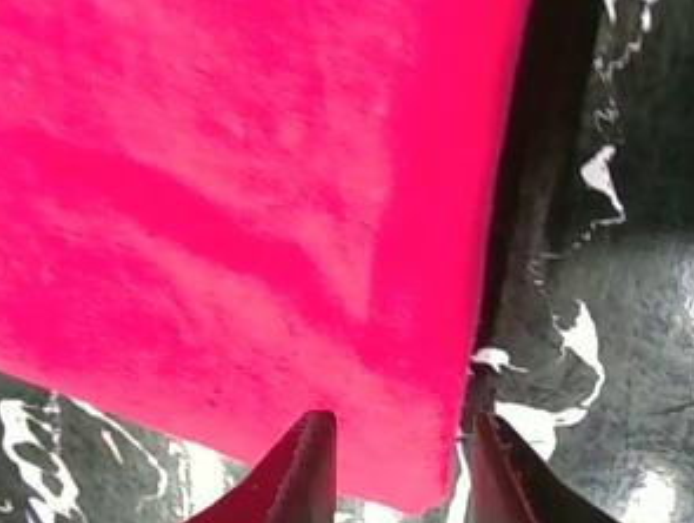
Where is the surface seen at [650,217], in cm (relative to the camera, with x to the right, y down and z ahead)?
(5.2, -0.7, 15.5)

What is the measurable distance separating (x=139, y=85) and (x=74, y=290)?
0.051m

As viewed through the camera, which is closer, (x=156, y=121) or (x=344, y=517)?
(x=156, y=121)

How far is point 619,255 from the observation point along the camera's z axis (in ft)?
0.528

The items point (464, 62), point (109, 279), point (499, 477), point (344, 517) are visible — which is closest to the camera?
point (499, 477)

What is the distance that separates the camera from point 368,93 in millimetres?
152

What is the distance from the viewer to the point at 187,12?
161 mm

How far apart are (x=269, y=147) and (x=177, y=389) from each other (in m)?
0.062

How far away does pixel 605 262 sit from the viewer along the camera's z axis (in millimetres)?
163

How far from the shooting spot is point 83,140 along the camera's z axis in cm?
18.3

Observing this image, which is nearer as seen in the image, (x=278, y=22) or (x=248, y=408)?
(x=278, y=22)

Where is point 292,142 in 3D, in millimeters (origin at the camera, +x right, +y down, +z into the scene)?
(-9, -20, 162)

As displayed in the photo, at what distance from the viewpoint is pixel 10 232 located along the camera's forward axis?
0.201 meters

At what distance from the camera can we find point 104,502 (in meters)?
0.275

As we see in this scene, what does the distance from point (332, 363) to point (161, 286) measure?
40 mm

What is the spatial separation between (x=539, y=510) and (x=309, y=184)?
0.269 feet

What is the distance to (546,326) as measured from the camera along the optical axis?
175 millimetres
